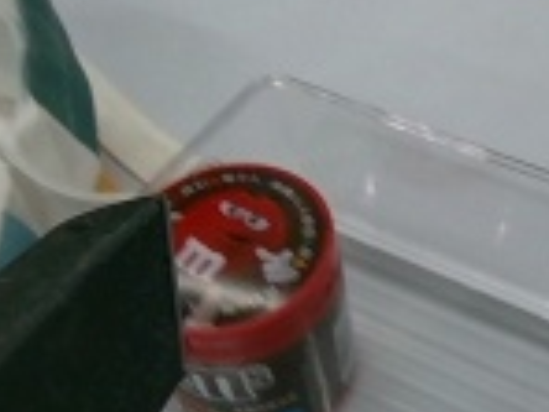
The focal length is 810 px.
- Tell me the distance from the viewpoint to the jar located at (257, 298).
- About 23.2 centimeters.
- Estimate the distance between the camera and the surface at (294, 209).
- Depth: 25.1 centimeters.
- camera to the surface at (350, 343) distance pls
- 28.1 centimeters or so.
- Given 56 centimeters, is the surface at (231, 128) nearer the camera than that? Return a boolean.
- true
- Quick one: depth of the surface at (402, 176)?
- Its depth is about 36.0 centimeters.
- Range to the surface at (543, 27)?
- Its depth is about 41.3 centimeters.
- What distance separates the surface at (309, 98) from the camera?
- I'd estimate 40.2 centimeters.
